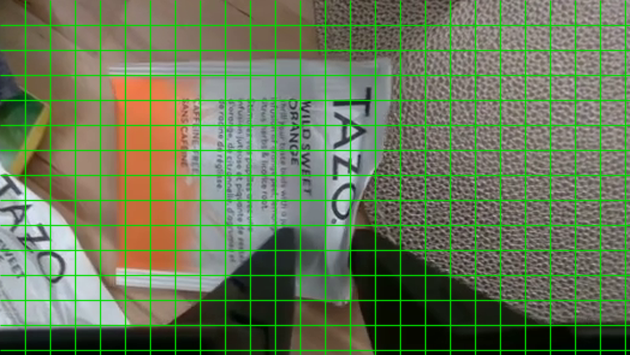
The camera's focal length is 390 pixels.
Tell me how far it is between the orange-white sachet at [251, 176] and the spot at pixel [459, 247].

0.052 meters

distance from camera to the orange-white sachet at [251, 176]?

0.096 meters

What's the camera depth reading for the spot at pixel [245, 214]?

0.096 meters

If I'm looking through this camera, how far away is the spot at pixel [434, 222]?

0.095 meters

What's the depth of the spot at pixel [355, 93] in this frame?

0.096 meters

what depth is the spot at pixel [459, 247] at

0.094 meters

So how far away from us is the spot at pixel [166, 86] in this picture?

0.095 meters

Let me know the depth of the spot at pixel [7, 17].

0.098 meters

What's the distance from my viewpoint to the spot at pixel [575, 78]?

0.090 meters

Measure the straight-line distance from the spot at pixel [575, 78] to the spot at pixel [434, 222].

0.045 meters

